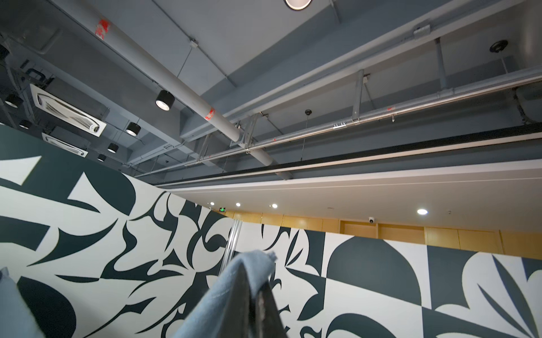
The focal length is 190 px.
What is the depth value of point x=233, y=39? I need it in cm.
around 226.4cm

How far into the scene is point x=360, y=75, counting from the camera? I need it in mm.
around 1729mm

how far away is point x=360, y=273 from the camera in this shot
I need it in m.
around 0.550m

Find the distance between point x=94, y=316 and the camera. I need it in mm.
around 572mm

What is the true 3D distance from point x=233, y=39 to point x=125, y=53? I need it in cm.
around 115.6cm

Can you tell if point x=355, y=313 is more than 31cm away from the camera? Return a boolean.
true

